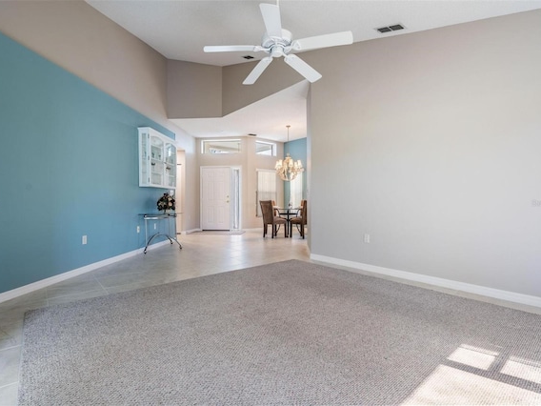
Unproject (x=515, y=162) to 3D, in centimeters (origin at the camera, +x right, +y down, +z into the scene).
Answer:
(235, -39, 294)

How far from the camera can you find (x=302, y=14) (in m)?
3.61

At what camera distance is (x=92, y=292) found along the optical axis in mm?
2990

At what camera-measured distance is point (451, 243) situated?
3.34m

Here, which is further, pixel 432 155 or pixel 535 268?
pixel 432 155

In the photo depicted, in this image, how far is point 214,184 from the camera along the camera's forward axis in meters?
8.81

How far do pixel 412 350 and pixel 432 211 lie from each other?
6.64ft

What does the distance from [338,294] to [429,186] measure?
5.45ft

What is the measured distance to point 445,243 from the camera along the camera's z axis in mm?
3387

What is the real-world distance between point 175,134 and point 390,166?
16.4 feet

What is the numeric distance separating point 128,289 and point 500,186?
3923mm

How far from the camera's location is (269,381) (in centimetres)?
154

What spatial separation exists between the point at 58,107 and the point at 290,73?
3.28 meters

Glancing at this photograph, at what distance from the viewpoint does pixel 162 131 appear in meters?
6.07

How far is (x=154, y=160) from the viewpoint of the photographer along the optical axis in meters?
5.35

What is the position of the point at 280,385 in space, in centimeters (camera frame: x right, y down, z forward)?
(5, 92, 151)

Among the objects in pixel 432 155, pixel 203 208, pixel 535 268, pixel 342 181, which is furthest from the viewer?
pixel 203 208

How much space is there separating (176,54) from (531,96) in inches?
211

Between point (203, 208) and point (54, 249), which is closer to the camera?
point (54, 249)

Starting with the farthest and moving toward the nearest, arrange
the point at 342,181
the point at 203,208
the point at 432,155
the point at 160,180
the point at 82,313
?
1. the point at 203,208
2. the point at 160,180
3. the point at 342,181
4. the point at 432,155
5. the point at 82,313

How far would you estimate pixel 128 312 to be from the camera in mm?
2454

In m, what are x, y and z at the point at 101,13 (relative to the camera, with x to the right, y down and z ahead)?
(-2.34, -2.61, 4.03)

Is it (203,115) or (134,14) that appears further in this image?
(203,115)
